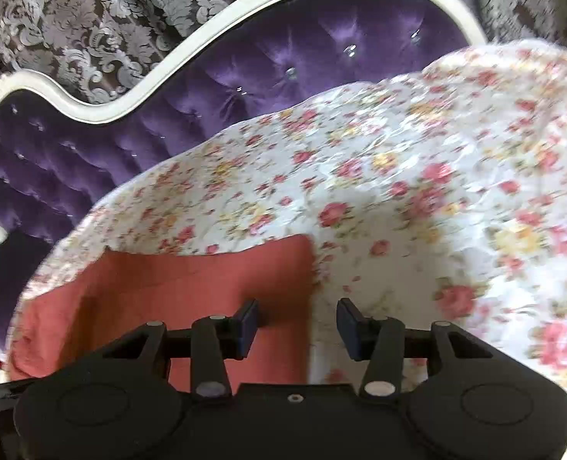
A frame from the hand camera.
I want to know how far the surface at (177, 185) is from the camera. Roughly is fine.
41 cm
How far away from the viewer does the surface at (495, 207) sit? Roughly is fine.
15 cm
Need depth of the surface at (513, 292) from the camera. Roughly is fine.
12 cm
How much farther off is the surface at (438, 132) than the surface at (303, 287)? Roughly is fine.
4 cm
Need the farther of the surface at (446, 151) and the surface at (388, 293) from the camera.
the surface at (446, 151)
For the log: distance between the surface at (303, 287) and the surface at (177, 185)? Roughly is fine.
30 cm
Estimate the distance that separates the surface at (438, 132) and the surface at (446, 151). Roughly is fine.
3 cm
